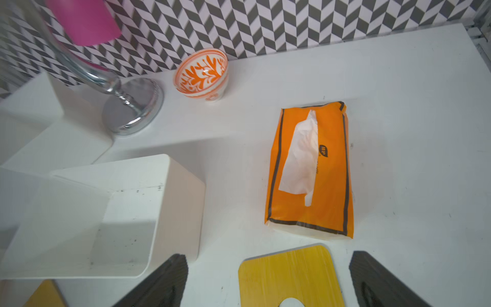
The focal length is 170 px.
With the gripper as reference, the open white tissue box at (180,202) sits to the left.
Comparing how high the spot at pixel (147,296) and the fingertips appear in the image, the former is lower.
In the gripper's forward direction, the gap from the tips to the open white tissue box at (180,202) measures 11cm.
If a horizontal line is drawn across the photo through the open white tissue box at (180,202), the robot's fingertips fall below it.
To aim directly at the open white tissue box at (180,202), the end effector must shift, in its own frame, down.
